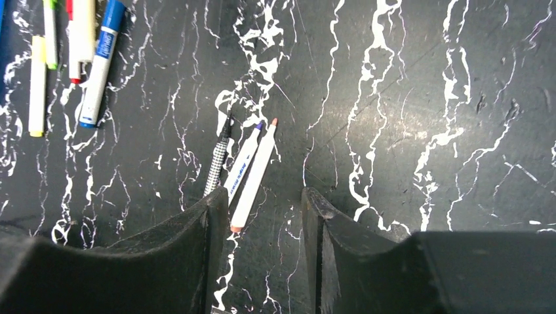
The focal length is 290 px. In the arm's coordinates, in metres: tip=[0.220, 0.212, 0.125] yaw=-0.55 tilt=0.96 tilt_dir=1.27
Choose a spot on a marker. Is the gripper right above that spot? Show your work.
Marker: at (250, 191)
Going straight down, the gripper lands at: (308, 185)
Offset right in the picture ≈ -0.054 m
Offset up in the picture ≈ -0.006 m
Picture right, in the arm's axes = (cos(yaw), sin(yaw)) = (cos(-0.55), sin(-0.55)) = (0.853, -0.523)
Picture up, in the arm's axes = (-sin(yaw), cos(yaw)) = (0.523, 0.853)
Move = offset right · picture right + offset up · picture up = -0.054 · (0.853, -0.523) + (-0.006) · (0.523, 0.853) = (-0.049, 0.023) m
Goal = tip + move = (0.220, 0.212) + (-0.049, 0.023) = (0.171, 0.235) m
Distance to move = √((-0.049)² + 0.023²) = 0.054 m
Lined up (within 0.02 m)? 0.054 ≥ 0.02, so no
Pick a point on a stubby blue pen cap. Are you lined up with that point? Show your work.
Stubby blue pen cap: at (115, 12)
Going straight down, the gripper lands at: (308, 185)
Offset right in the picture ≈ -0.206 m
Offset up in the picture ≈ 0.185 m
Picture right, in the arm's axes = (cos(yaw), sin(yaw)) = (cos(-0.55), sin(-0.55)) = (0.853, -0.523)
Picture up, in the arm's axes = (-sin(yaw), cos(yaw)) = (0.523, 0.853)
Move = offset right · picture right + offset up · picture up = -0.206 · (0.853, -0.523) + 0.185 · (0.523, 0.853) = (-0.079, 0.266) m
Goal = tip + move = (0.220, 0.212) + (-0.079, 0.266) = (0.141, 0.478) m
Distance to move = √((-0.079)² + 0.266²) = 0.277 m
Lined up (within 0.02 m)? 0.277 ≥ 0.02, so no
